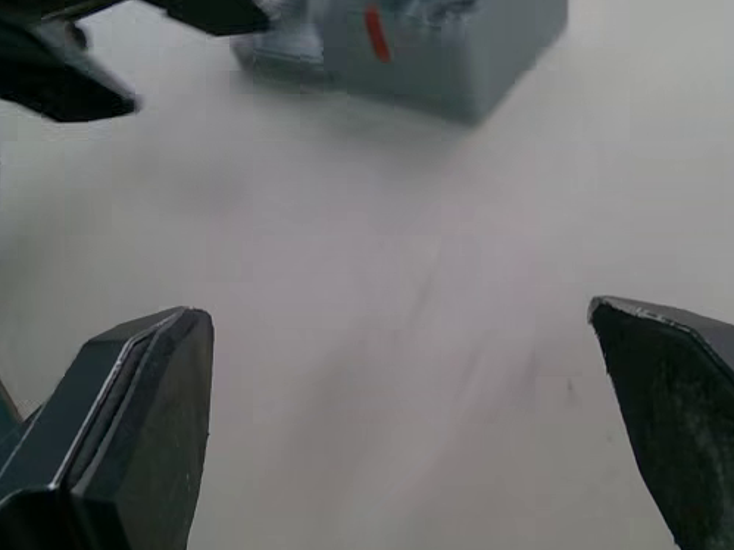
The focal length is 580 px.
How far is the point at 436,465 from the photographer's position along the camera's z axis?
0.157 m

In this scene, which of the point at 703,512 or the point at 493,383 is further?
the point at 493,383

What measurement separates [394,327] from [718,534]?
0.126 meters

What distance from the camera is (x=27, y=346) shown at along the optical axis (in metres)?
0.243

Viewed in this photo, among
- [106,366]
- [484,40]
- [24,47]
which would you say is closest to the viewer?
[106,366]

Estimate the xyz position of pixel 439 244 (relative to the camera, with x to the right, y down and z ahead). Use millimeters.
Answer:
(25, -10, 205)

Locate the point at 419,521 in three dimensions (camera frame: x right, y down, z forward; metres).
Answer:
(0.014, 0.064, 0.149)

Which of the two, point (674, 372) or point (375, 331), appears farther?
point (375, 331)

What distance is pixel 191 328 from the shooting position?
86 millimetres

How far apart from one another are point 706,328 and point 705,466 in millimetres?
18

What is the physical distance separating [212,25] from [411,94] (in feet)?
0.282

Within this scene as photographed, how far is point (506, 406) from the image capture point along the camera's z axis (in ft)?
0.523

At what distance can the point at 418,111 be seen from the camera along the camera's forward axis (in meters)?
0.255

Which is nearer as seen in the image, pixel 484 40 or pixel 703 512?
pixel 703 512

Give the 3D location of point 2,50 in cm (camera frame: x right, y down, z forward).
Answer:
(-10.1, -6.2, 15.9)

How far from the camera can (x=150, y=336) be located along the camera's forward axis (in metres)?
0.076

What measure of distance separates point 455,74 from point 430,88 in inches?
0.69

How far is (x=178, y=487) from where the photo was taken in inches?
2.88

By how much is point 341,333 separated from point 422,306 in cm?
2.8

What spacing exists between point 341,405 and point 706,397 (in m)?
0.120

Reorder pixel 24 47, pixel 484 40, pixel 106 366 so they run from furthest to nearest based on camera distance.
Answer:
1. pixel 484 40
2. pixel 24 47
3. pixel 106 366

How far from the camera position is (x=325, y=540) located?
0.153 m

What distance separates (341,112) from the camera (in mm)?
270
